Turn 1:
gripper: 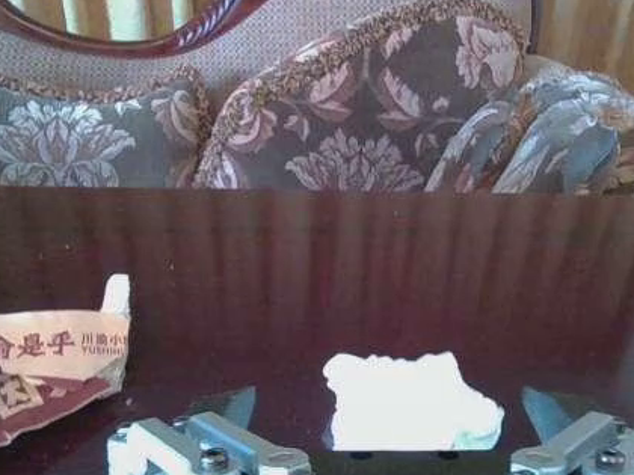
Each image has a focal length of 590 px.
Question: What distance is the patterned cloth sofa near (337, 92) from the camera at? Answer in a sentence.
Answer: The patterned cloth sofa near (337, 92) appears at a camera distance of 132.6 cm.

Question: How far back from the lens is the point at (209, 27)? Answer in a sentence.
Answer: The z-distance from the camera to the point at (209, 27) is 153.6 cm.

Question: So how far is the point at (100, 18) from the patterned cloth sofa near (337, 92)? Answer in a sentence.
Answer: The segment joining the point at (100, 18) and the patterned cloth sofa near (337, 92) has a length of 110.5 cm.

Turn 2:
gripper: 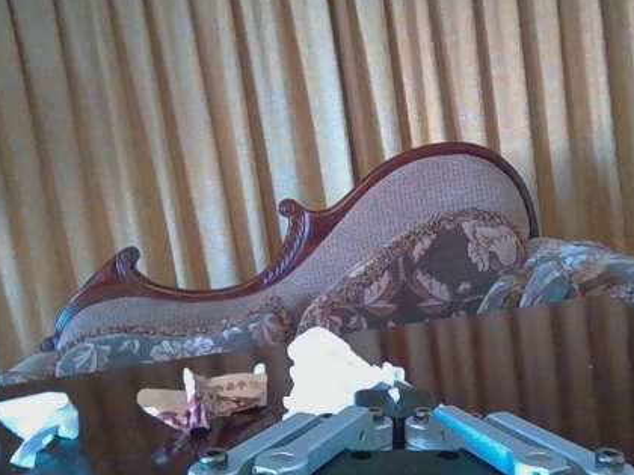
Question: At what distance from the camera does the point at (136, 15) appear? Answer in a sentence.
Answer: As far as I can tell, the point at (136, 15) is 247.1 cm from the camera.

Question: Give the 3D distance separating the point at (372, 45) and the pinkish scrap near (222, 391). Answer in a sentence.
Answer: The vector from the point at (372, 45) to the pinkish scrap near (222, 391) has a length of 212.9 cm.

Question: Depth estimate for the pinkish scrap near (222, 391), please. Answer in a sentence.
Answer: The pinkish scrap near (222, 391) sits 59.0 cm from the camera.

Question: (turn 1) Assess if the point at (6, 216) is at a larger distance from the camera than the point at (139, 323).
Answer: yes

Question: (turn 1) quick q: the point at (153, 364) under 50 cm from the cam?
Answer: yes

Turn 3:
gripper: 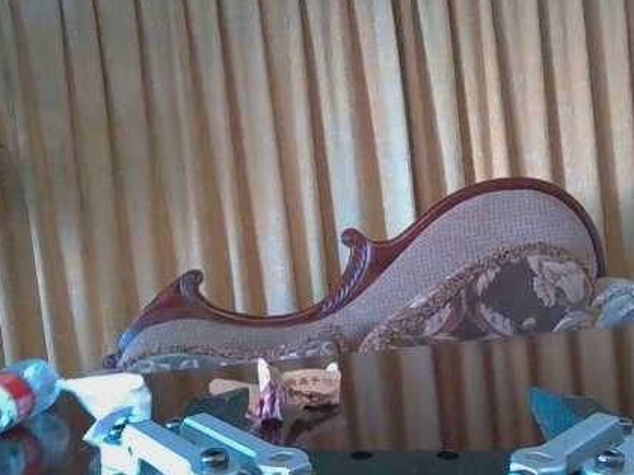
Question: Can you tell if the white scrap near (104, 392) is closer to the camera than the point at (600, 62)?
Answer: yes

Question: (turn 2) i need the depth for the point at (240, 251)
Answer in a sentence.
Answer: The point at (240, 251) has a depth from the camera of 254.2 cm.

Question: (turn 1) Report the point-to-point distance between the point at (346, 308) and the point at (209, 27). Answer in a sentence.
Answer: The Euclidean distance from the point at (346, 308) to the point at (209, 27) measures 137.0 cm.

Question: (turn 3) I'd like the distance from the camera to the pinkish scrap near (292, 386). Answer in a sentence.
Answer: The pinkish scrap near (292, 386) lies at roughly 55.8 cm from the camera.

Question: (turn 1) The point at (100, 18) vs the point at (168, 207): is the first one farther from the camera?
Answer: yes

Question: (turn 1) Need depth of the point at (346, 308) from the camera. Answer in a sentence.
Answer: The camera depth at the point at (346, 308) is 32.3 cm.

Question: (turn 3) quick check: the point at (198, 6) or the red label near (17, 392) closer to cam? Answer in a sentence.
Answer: Of the point at (198, 6) and the red label near (17, 392), the shallower in depth is the red label near (17, 392).

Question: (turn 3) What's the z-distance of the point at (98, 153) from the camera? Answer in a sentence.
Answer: The point at (98, 153) lies at roughly 264.1 cm from the camera.

